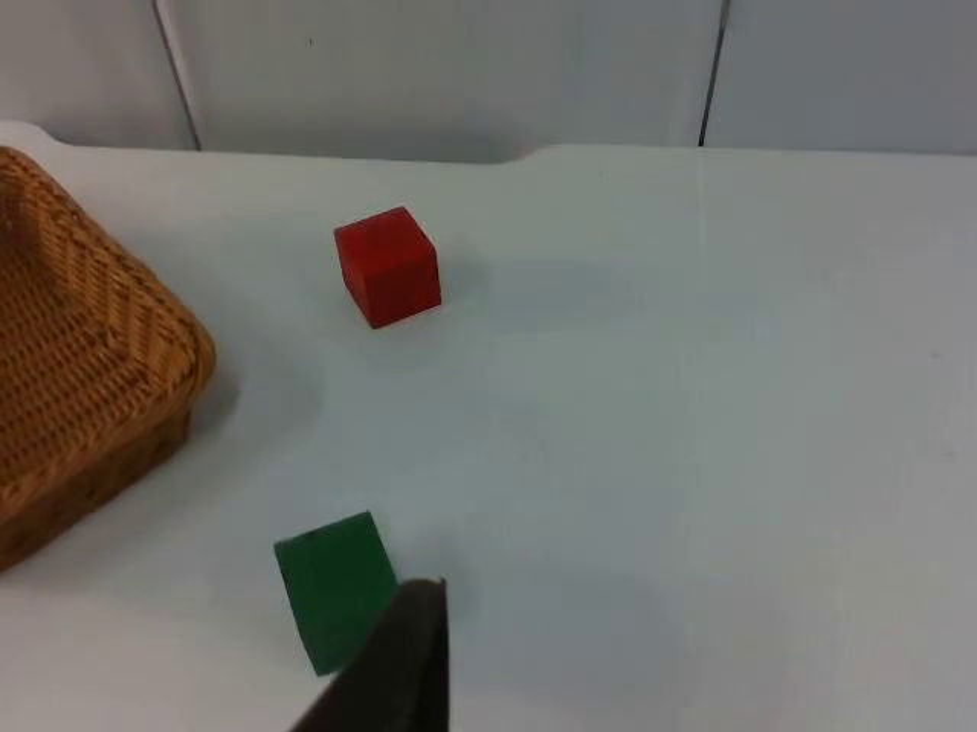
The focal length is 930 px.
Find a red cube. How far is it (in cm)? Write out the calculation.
Pixel: (388, 264)
Edges: (373, 215), (407, 318)
Apparent span = sqrt((407 - 373)^2 + (318 - 215)^2) = 108 px
Physical span ≈ 6.8 cm
Distance from the camera = focal length * physical span / apparent span = 930 * 6.8 / 108 = 58.6 cm
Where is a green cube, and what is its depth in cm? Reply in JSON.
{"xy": [333, 590], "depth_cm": 42.5}
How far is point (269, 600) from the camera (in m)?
0.476
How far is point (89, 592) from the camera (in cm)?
48.2
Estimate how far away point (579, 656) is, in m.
0.452
